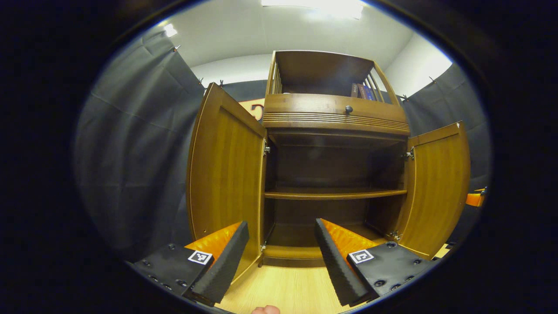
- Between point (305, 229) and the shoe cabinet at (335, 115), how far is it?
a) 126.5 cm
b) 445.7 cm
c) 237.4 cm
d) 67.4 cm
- d)
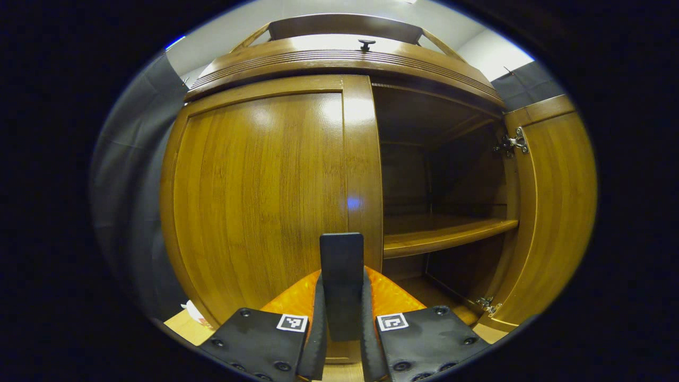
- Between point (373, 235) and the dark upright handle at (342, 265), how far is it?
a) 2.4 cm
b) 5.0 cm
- b)
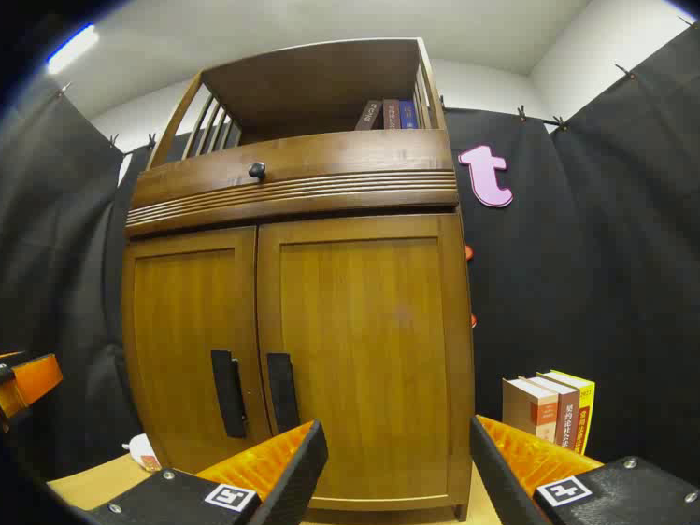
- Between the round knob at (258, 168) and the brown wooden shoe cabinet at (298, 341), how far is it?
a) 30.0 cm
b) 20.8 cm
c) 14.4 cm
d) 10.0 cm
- a)
